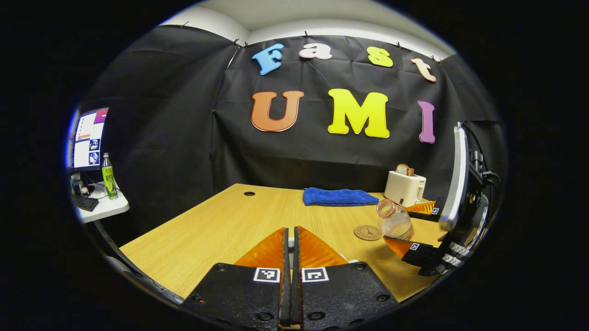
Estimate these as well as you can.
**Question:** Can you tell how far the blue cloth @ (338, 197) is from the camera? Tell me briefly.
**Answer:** 584 mm or so.

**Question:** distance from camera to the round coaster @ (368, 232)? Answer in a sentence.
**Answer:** That's 342 mm.

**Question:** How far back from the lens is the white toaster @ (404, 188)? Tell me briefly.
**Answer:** Maybe 492 mm.

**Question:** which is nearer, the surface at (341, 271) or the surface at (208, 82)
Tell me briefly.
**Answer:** The surface at (341, 271), by the look of it.

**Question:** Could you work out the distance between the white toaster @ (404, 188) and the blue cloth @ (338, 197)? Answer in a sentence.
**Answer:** I get 304 mm.

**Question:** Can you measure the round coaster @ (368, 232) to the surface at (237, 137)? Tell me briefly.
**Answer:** Around 823 mm.

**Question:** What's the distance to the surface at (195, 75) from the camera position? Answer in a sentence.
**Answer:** The surface at (195, 75) sits about 586 mm away.

